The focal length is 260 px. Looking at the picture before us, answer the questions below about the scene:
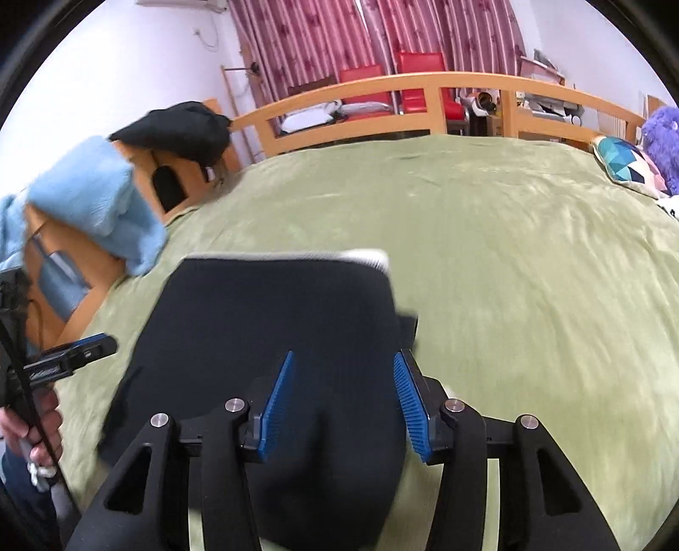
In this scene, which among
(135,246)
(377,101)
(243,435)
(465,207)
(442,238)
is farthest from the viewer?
(377,101)

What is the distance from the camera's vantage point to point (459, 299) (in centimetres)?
28.0

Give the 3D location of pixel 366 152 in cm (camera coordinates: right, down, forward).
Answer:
(6.7, -42.8, 74.2)

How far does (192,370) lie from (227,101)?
7.266ft

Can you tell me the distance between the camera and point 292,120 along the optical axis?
1561 millimetres

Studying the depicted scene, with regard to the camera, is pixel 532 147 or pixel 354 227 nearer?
pixel 354 227

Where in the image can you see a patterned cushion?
[624, 159]

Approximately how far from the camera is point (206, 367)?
7.67 inches

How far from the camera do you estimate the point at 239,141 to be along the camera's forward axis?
5.748 feet

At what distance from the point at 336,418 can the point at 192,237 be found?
0.665m

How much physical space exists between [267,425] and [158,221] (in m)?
0.786

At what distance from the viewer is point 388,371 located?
166 millimetres

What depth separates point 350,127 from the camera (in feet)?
2.697

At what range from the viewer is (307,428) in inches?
5.75

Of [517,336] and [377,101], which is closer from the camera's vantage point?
[517,336]

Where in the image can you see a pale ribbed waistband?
(297, 255)

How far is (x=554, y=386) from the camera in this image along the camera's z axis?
172 millimetres

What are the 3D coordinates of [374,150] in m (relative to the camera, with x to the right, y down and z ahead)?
(0.094, -0.439, 0.743)

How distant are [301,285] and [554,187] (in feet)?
1.948
